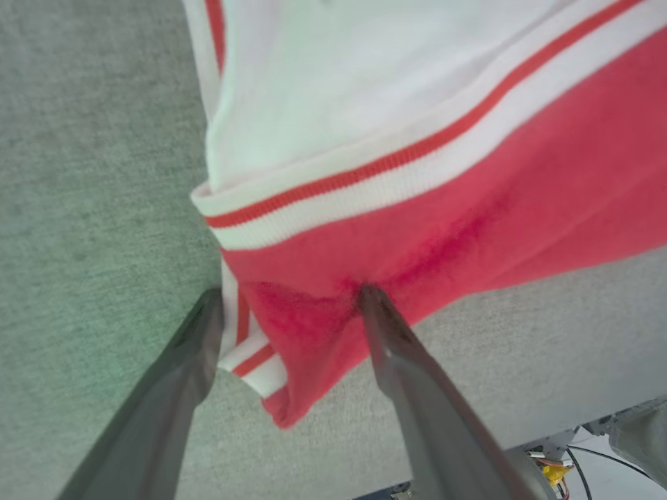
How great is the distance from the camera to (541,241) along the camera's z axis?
111 mm

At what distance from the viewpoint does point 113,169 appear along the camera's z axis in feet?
0.239

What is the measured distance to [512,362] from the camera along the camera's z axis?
16.2cm

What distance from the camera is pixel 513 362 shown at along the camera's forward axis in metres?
0.162

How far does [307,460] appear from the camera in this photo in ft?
0.506

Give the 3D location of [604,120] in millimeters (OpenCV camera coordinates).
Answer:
(76, -36, 100)

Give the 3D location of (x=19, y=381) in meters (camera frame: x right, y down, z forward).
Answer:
(-0.095, 0.040, 0.093)

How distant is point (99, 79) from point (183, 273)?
0.051 metres

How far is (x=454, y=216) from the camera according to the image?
101mm

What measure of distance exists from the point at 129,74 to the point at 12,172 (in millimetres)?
35

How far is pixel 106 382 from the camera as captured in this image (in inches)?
4.06

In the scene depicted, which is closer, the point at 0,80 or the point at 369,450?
the point at 0,80

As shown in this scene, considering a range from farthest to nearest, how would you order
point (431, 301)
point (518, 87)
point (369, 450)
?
point (369, 450) > point (431, 301) > point (518, 87)

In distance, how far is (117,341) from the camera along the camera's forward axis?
9.6 centimetres

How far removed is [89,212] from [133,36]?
4.1 centimetres

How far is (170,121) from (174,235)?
2.9cm

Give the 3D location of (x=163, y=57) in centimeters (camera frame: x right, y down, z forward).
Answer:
(-3.5, -4.0, 6.5)

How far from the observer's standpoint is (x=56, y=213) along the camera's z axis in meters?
0.074

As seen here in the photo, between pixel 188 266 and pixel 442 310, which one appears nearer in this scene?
pixel 188 266

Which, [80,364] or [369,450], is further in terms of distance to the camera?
[369,450]

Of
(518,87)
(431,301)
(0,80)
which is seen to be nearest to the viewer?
(0,80)

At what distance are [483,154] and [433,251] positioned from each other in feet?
0.100

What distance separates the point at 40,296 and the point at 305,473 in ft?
0.446
